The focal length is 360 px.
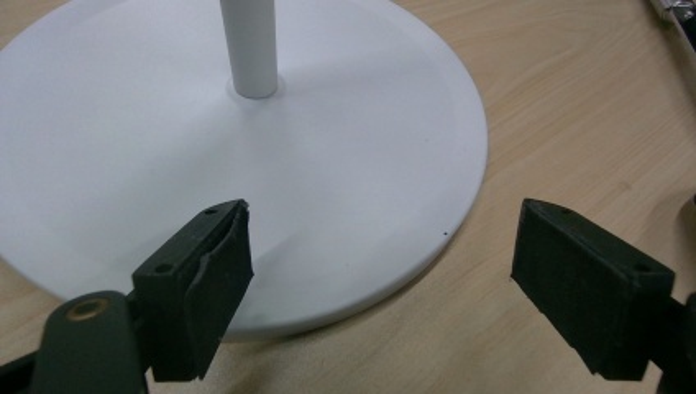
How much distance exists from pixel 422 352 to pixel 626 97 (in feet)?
0.652

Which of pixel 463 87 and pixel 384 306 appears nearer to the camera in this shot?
pixel 384 306

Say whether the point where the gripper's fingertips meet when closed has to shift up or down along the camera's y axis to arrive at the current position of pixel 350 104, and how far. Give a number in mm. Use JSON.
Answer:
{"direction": "up", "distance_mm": 49}

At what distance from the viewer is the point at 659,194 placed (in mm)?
169

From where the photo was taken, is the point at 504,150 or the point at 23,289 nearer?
the point at 23,289

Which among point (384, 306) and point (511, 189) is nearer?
point (384, 306)

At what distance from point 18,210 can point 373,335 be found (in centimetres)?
12.1

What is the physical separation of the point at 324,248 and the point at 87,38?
5.82 inches

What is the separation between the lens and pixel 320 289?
11.2cm

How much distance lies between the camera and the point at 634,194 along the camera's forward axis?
6.57 inches

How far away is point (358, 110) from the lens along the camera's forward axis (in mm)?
158

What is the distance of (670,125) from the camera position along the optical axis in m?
0.198

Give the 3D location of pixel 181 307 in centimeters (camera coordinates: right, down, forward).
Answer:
(-2.9, 1.9, 6.2)

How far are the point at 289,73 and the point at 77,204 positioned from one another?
9.9 cm

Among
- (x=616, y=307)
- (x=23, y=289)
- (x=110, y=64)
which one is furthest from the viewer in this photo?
(x=110, y=64)

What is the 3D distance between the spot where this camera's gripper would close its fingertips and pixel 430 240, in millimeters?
24

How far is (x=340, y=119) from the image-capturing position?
15.4 centimetres

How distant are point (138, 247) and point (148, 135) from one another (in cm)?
4.7

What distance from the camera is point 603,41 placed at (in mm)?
239

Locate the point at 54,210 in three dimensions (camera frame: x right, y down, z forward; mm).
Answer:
(-95, 4, 115)

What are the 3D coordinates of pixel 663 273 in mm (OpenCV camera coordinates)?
(53, 13, 60)

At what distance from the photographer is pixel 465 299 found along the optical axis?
0.420 feet

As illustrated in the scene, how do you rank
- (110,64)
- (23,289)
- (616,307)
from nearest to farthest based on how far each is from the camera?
(616,307)
(23,289)
(110,64)

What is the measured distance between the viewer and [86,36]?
0.528ft

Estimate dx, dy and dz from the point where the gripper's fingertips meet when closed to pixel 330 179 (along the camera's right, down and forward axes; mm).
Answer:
(-16, -14, 22)

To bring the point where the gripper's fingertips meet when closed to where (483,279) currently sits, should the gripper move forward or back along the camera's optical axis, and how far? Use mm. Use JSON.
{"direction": "forward", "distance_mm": 20}
